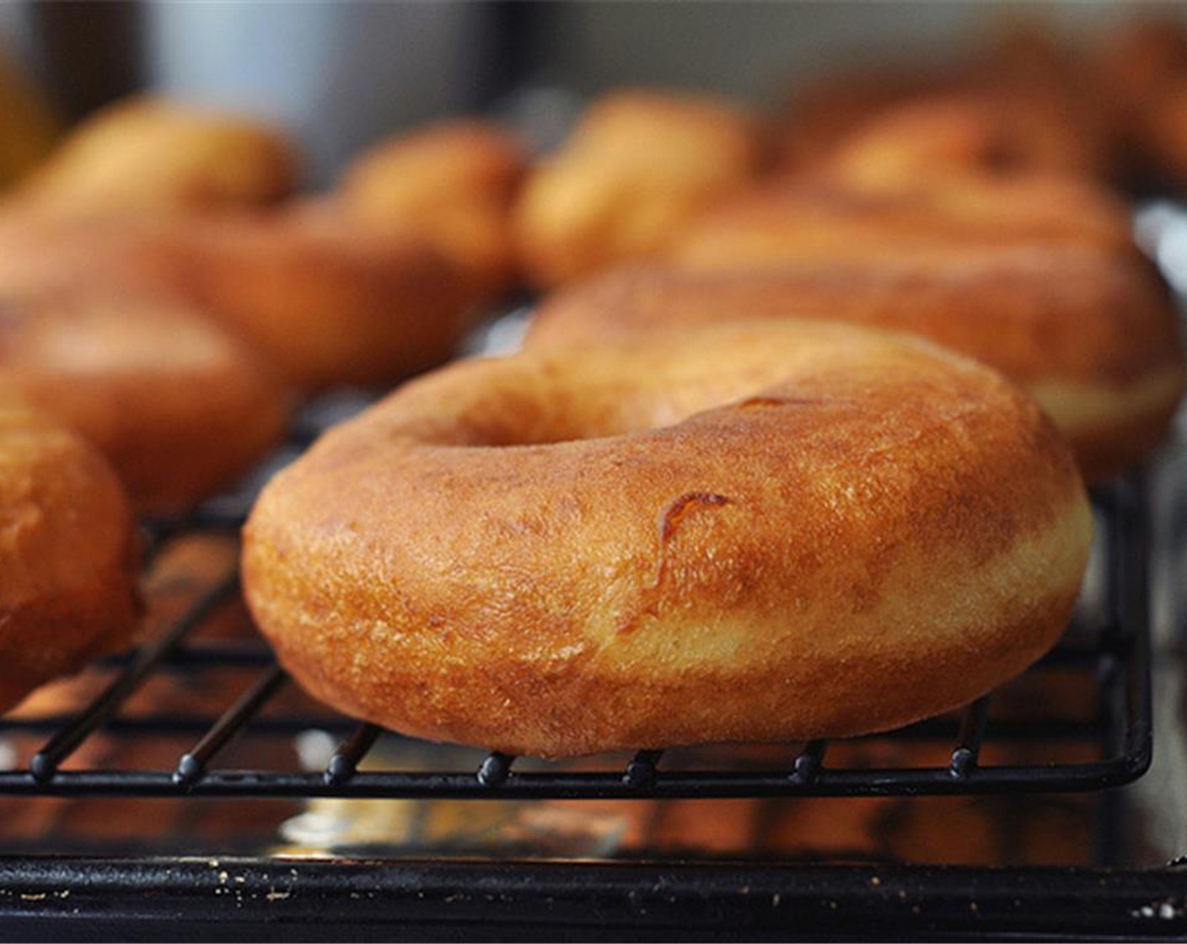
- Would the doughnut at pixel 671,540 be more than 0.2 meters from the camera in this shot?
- yes
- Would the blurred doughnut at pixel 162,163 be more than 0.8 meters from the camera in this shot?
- no
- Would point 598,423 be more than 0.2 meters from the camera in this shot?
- yes
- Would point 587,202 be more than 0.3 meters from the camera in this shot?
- yes
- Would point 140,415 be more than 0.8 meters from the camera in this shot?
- no
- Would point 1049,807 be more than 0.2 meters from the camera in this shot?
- yes
